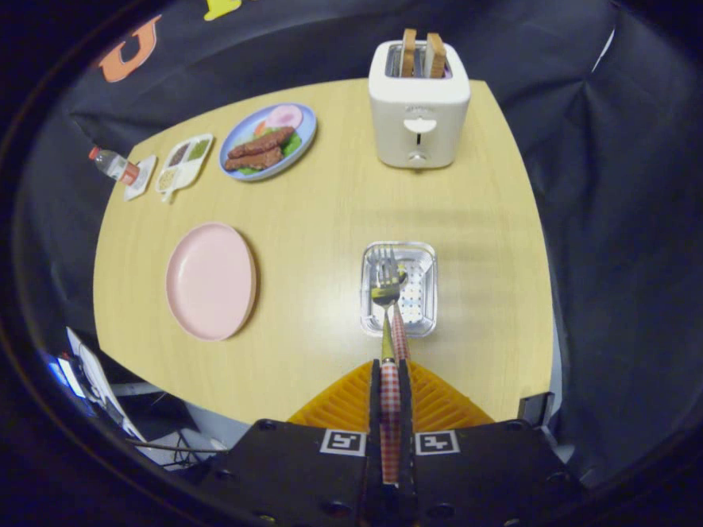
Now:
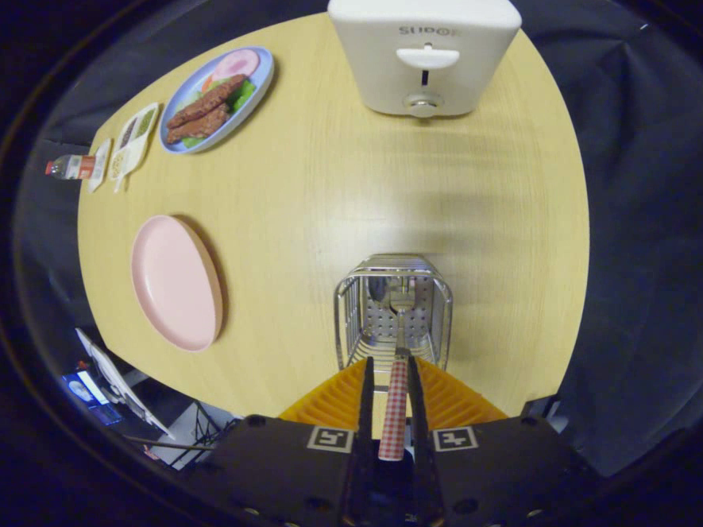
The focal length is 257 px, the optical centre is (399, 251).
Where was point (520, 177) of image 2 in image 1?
[486, 206]
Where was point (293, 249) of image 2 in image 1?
[323, 254]
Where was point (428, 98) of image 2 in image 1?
[421, 153]
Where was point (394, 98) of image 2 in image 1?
[399, 155]
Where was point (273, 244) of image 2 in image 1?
[308, 251]
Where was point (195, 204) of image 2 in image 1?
[244, 222]
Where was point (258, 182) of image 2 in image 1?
[301, 207]
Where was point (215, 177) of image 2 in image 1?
[265, 201]
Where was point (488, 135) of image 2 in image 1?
[463, 180]
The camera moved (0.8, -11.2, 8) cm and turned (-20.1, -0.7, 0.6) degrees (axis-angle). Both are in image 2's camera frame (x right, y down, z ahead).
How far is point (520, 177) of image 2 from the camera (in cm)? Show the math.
In image 1: (486, 206)
Lens distortion: too large to triangulate
Depth ≈ 23.7 cm
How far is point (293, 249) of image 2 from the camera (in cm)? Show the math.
In image 1: (323, 254)
Lens distortion: small
With the camera's turn undone = (323, 254) rotated by (20.1, 0.7, -0.6) degrees = (322, 161)
Shift in y = 161 - 249 = -88 px
Pixels from centre = 161 - 251 = -90 px
Depth = (focal length * move down - pixels from centre * move ahead) / shift = (257 * (-11.2) - (-90) * 8) / (-88) = (-2878.4 - (-720)) / (-88) = -2158.4 / (-88) = 24.5 cm
